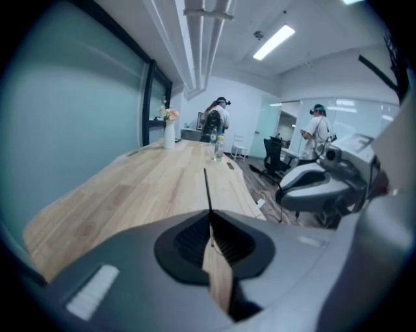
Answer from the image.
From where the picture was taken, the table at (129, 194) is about 0.24 metres away.
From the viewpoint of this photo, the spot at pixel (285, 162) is 2.12 metres away.
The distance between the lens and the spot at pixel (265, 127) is 3.32 metres.
